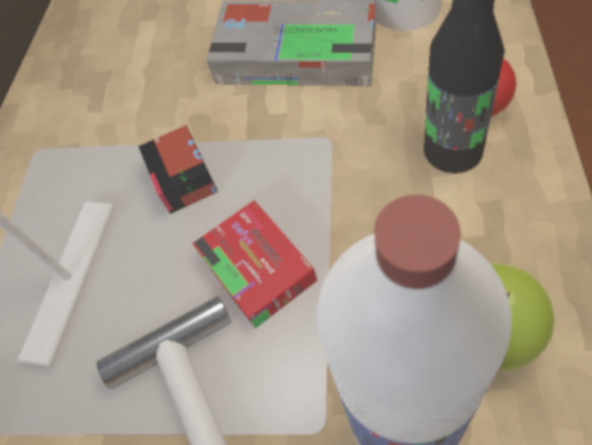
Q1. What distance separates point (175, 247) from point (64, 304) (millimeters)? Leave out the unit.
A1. 107

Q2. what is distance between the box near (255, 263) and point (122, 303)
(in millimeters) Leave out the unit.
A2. 131

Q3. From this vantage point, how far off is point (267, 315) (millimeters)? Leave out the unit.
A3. 521

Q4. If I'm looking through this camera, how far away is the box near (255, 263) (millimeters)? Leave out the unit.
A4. 525

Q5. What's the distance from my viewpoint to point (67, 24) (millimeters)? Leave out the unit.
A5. 758

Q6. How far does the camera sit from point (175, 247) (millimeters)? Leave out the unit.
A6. 578

